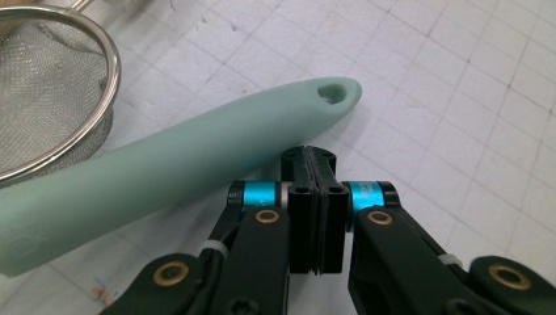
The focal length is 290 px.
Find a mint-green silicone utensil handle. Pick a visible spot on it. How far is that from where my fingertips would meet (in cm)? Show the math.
Where the fingertips would meet: at (302, 175), depth ≈ 11.4 cm
Mint-green silicone utensil handle: at (163, 177), depth ≈ 9.0 cm
Forward = object depth - fingertip depth = 9.0 - 11.4 = -2.4 cm
Right of the fingertips ≈ -4.6 cm
Down from the fingertips ≈ -0.1 cm
Total distance = √(forward² + right² + down²) = √((-2.4)² + (-4.6)² + (-0.1)²) = 5.2 cm
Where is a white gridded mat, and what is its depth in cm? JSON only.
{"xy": [460, 99], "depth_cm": 13.8}
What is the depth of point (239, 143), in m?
0.10
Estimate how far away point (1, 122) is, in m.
0.11
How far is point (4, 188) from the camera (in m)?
0.08
